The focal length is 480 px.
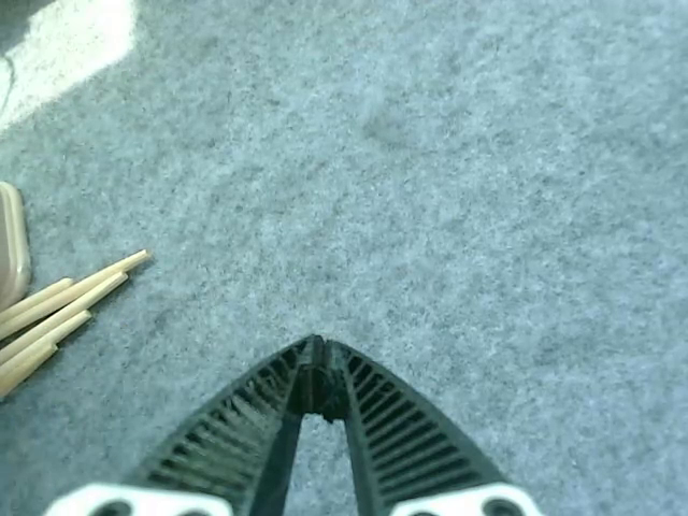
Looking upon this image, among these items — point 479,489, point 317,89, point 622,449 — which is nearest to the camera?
point 479,489

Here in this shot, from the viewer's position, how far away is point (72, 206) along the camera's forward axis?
0.727 ft

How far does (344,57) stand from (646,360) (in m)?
0.166

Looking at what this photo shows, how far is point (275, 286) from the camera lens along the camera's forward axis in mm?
182

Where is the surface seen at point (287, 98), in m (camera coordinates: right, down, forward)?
(-0.030, -0.071, 0.214)

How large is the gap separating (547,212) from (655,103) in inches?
2.20

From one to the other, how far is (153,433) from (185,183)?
4.02 inches

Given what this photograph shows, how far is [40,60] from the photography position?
0.876ft

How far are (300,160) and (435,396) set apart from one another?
4.22 inches

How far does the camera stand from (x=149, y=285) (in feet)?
0.643

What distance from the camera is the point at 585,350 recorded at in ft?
0.488

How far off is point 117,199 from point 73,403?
0.088 meters

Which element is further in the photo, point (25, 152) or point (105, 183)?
point (25, 152)

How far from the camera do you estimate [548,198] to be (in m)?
0.169

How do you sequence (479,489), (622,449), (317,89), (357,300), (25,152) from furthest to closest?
1. (25,152)
2. (317,89)
3. (357,300)
4. (622,449)
5. (479,489)

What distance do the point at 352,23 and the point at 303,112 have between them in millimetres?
50

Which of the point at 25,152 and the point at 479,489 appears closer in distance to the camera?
the point at 479,489

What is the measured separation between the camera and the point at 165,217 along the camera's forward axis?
206mm

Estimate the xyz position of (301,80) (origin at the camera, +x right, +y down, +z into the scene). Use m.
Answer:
(-0.024, -0.079, 0.216)

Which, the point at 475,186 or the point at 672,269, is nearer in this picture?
the point at 672,269

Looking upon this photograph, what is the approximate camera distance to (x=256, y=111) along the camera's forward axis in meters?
0.215

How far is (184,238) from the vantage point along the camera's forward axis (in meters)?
0.200

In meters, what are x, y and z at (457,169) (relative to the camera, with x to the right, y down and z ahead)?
(0.038, -0.033, 0.182)
